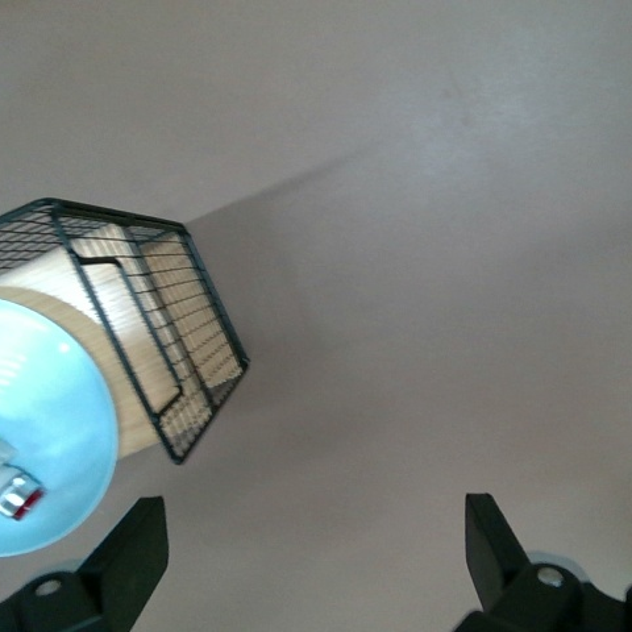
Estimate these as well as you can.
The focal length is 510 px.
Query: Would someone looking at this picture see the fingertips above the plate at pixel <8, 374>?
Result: No.
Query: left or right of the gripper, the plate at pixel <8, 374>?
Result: Left.
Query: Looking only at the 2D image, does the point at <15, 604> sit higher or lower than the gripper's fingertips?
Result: Lower.
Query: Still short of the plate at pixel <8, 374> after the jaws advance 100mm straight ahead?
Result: Yes.
